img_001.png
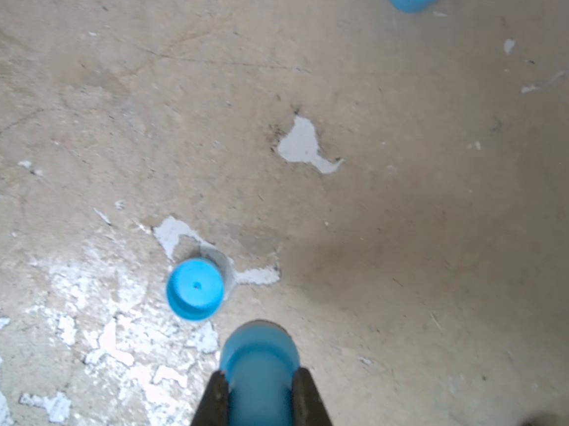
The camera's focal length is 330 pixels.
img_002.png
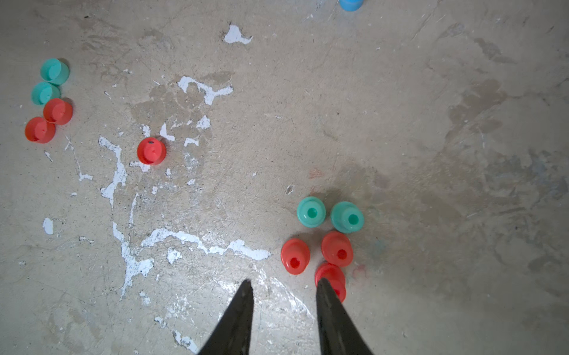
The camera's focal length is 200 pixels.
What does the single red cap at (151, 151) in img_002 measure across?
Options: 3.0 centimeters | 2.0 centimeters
3.0 centimeters

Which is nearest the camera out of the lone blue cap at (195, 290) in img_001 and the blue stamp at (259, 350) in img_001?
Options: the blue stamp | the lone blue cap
the blue stamp

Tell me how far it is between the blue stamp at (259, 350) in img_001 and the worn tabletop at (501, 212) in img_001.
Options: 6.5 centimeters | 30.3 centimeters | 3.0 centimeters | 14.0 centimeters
14.0 centimeters

